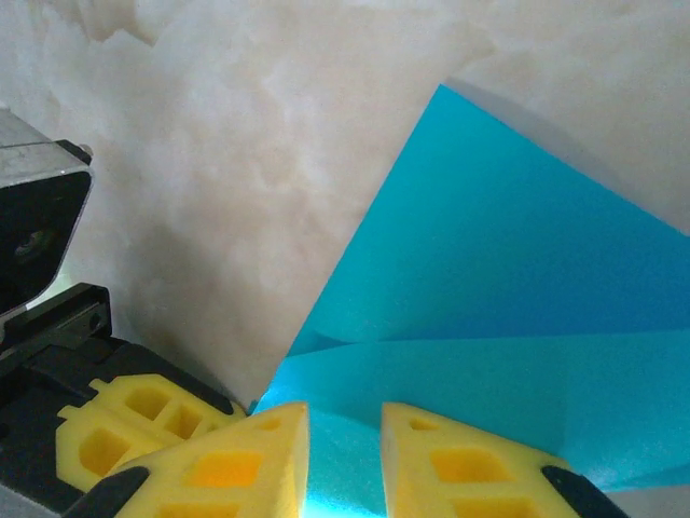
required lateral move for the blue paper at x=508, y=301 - right
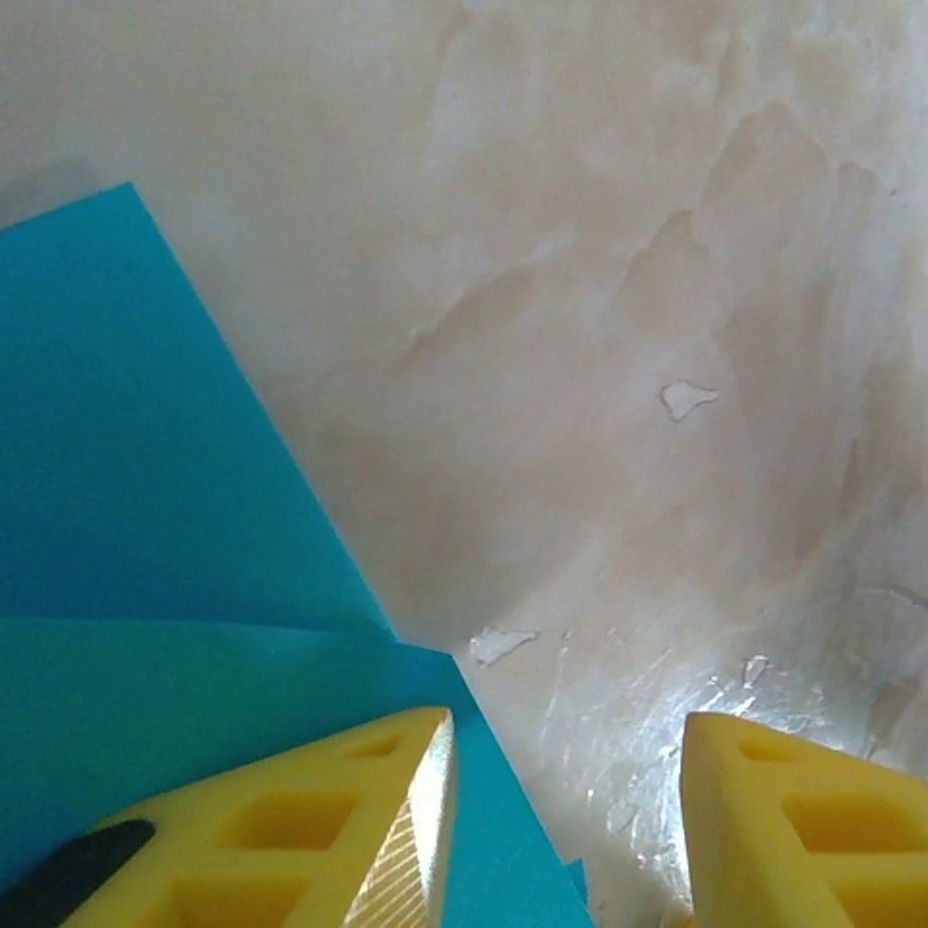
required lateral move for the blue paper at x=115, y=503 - left
